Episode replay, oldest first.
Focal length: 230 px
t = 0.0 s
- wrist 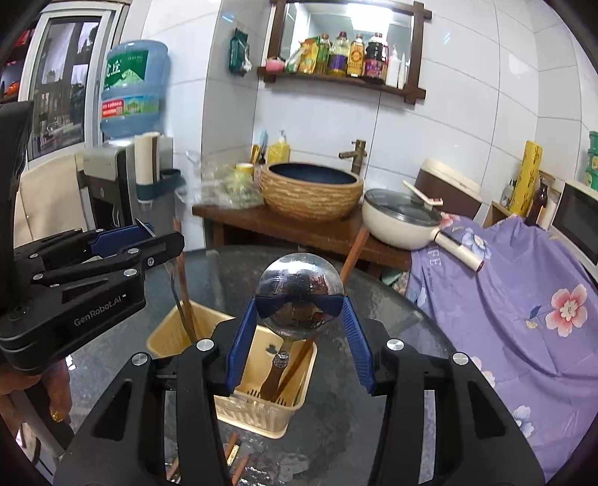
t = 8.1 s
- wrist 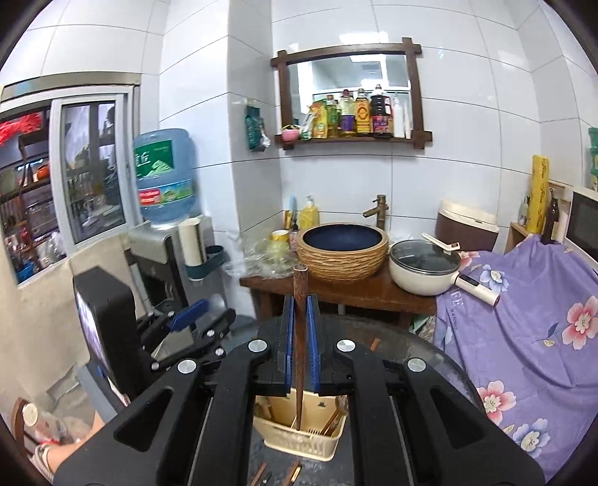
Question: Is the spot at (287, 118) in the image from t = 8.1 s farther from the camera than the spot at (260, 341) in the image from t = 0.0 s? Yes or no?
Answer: yes

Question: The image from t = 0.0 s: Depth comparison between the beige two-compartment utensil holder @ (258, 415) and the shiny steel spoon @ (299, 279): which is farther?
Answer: the beige two-compartment utensil holder

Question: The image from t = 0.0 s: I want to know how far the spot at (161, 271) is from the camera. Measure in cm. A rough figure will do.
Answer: about 47 cm

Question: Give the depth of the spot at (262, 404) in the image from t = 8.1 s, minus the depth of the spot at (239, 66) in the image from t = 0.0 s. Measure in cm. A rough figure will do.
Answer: -39 cm

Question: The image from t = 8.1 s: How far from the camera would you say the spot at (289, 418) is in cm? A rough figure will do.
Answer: about 31 cm

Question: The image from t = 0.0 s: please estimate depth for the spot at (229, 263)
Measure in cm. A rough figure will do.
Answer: about 54 cm

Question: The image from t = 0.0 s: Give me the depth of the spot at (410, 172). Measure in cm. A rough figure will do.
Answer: about 95 cm

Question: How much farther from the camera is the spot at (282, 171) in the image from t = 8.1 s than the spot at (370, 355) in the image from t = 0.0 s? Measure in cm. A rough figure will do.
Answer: 115 cm

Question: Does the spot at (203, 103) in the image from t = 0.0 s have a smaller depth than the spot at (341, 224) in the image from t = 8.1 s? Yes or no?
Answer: yes

